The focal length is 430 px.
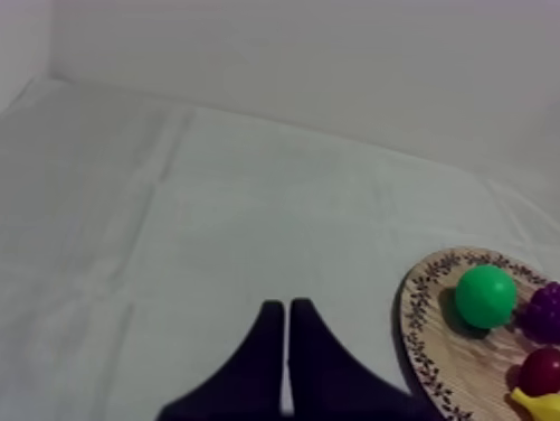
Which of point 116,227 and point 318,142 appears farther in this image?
point 318,142

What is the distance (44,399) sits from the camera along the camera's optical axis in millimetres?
241

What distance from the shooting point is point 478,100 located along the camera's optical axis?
665 millimetres

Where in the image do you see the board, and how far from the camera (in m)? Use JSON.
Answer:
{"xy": [438, 346], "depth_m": 0.372}

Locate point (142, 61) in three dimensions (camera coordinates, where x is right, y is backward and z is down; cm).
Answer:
(-21.4, -62.4, -23.4)

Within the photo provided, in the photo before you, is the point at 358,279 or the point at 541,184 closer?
the point at 358,279

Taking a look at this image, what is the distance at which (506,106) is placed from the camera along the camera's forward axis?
0.670 meters

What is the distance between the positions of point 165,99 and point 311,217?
0.321 metres

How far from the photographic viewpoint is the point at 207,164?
21.10 inches

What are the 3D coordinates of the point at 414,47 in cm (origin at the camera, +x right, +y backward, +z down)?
(21.1, -62.4, -25.6)

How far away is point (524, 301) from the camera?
1.509ft

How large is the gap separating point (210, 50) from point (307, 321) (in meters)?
0.595

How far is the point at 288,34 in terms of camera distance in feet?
2.013

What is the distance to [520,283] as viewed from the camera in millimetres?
490

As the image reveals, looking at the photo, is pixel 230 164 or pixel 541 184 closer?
pixel 230 164

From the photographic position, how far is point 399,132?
69.5 centimetres

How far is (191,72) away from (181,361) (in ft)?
1.543

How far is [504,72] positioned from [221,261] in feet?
1.874
